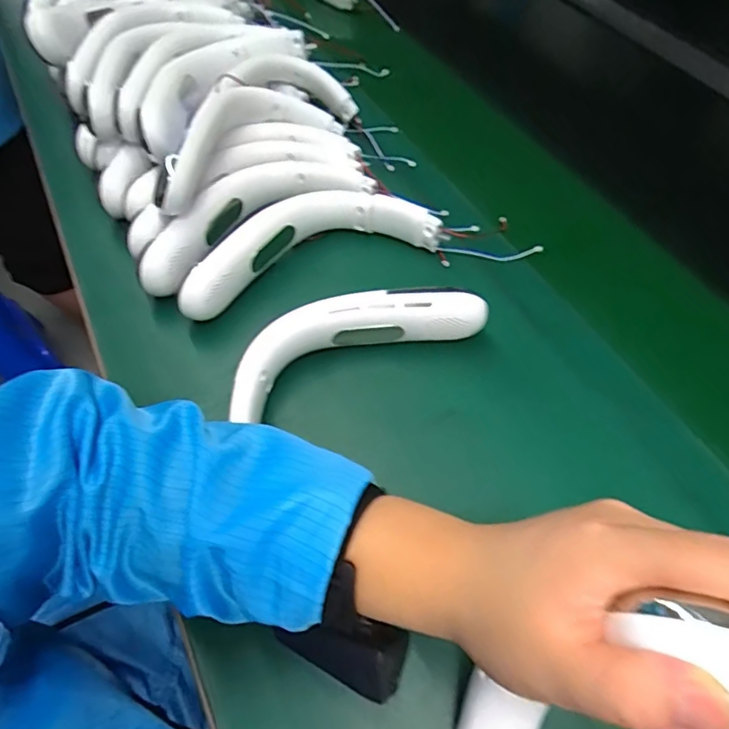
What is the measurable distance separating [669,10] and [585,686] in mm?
1648

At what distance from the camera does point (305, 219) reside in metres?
0.486

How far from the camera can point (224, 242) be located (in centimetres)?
44.4

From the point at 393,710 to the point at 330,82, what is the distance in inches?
24.97

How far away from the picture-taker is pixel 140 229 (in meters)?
0.462

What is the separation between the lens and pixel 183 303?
1.432ft

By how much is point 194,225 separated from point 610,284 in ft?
5.763

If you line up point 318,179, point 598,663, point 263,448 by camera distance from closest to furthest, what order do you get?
point 598,663 < point 263,448 < point 318,179

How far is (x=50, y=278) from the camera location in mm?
1078

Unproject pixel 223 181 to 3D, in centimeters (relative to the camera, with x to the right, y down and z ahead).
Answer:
(-13.5, -17.6, 50.1)

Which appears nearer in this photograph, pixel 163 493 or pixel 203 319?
pixel 163 493

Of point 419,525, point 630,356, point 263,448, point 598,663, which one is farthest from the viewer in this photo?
point 630,356

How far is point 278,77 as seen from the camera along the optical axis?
22.67 inches

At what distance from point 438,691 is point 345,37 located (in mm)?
904

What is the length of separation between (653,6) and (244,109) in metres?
1.311

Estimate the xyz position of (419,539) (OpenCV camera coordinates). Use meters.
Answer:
(0.025, 0.080, 0.239)

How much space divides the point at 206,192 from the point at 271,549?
0.358m

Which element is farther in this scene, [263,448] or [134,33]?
[134,33]

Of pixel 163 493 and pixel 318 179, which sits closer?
pixel 163 493

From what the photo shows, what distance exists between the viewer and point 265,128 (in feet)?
1.824

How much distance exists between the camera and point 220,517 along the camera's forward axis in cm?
24.6

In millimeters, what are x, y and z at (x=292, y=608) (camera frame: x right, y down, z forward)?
(-33, 113, 242)

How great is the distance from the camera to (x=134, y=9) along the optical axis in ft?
1.977
